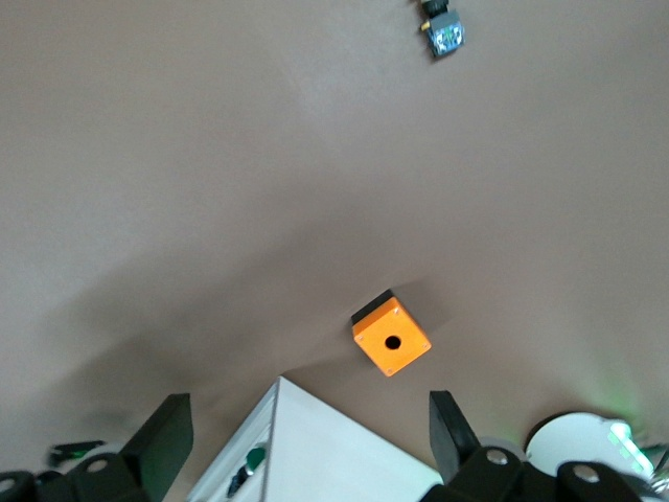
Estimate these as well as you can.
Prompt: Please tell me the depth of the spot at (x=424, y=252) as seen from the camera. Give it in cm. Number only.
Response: 56

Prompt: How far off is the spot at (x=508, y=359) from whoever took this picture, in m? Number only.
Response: 0.61

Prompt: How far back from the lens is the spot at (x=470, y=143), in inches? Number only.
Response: 20

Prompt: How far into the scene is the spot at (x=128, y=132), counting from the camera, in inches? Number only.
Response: 20

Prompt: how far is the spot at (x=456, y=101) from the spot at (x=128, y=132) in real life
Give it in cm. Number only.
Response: 41

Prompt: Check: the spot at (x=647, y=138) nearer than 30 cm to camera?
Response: No

